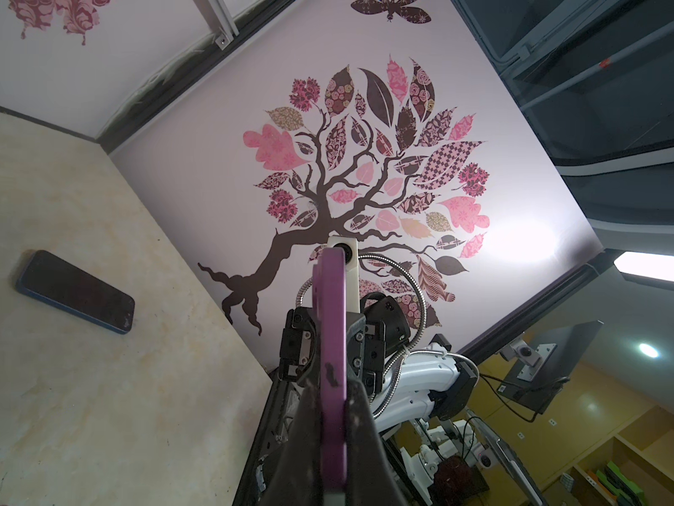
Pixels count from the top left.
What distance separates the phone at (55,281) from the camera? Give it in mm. about 374 millimetres
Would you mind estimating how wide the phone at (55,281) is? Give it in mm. about 63 millimetres
